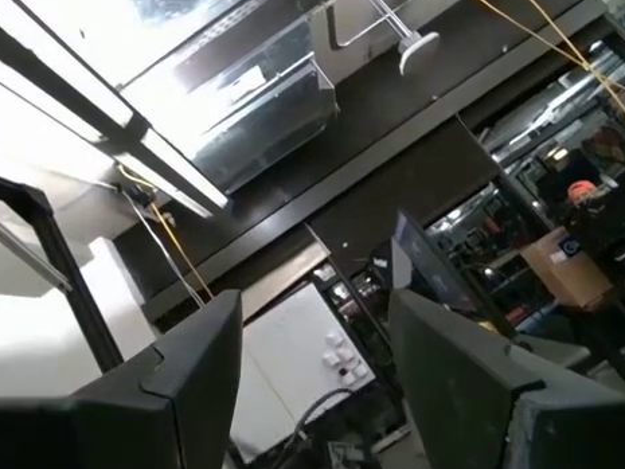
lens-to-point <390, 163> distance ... 12 ft
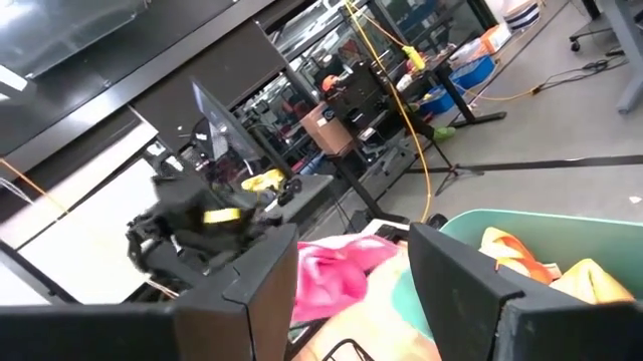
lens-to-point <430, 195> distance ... 9 ft
